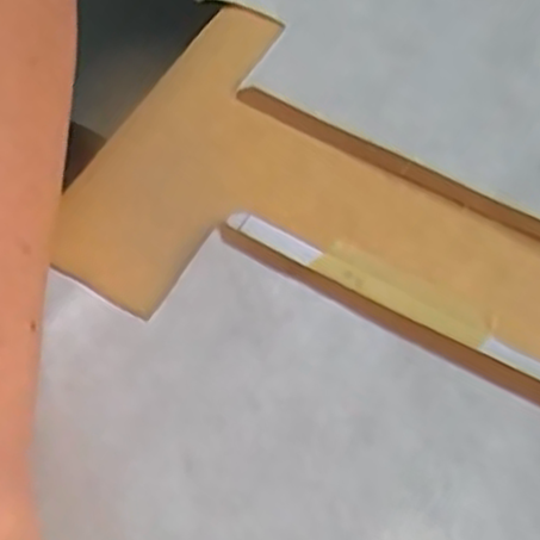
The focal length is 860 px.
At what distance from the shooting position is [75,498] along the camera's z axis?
0.267 metres

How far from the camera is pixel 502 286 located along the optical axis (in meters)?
0.307

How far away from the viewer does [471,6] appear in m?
0.374

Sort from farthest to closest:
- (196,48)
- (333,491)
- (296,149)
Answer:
1. (196,48)
2. (296,149)
3. (333,491)

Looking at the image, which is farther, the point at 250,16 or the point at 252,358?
the point at 250,16

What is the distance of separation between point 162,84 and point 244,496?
17.6cm

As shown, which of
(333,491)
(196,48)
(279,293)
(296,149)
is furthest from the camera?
(196,48)

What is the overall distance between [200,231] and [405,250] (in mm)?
75

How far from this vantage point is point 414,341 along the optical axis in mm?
296

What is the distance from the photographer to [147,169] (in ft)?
1.101

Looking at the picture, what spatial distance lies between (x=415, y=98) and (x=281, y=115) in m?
0.054

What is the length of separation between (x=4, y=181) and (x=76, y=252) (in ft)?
0.197

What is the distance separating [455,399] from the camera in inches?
11.12

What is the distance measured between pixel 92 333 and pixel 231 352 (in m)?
0.048

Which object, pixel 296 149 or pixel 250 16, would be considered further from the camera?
pixel 250 16

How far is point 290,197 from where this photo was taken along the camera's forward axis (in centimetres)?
32.4

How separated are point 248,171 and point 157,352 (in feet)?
0.270

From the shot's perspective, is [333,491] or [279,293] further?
[279,293]

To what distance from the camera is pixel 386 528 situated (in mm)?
263

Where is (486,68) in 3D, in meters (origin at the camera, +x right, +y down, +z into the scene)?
(0.088, -0.082, 0.353)

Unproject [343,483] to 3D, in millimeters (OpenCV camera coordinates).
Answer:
(23, 66, 271)

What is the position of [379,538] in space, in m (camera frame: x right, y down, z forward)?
(0.033, 0.080, 0.262)

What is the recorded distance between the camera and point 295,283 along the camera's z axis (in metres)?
0.305
